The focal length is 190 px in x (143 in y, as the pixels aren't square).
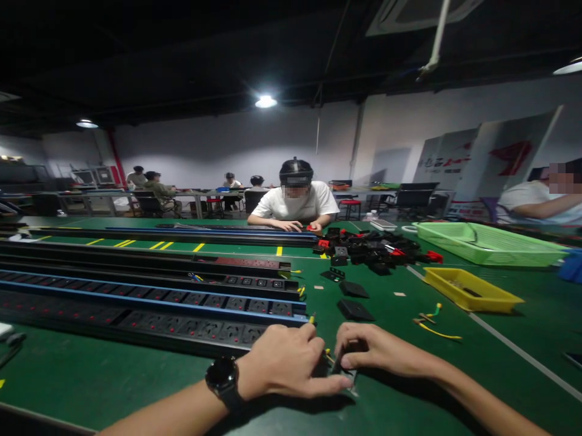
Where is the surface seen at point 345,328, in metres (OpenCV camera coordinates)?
(0.099, 0.283, 0.399)

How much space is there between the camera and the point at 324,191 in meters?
1.267

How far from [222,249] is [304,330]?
0.600 metres

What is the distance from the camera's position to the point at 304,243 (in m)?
0.884

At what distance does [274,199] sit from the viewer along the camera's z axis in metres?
1.288

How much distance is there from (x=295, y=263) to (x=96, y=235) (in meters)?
1.179

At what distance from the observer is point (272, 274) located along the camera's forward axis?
0.575 meters

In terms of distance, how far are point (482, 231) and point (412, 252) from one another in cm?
51.2

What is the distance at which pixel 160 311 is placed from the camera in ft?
1.185

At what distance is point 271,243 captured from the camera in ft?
2.919

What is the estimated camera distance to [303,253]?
82.7 cm

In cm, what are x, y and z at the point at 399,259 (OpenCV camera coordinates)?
(37.9, 20.2, 81.0)

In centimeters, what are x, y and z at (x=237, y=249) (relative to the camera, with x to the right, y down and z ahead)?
(-24.6, 19.2, 83.4)

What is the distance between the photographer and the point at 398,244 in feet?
3.036

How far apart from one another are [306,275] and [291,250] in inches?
8.21

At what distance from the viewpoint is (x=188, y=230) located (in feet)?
3.121
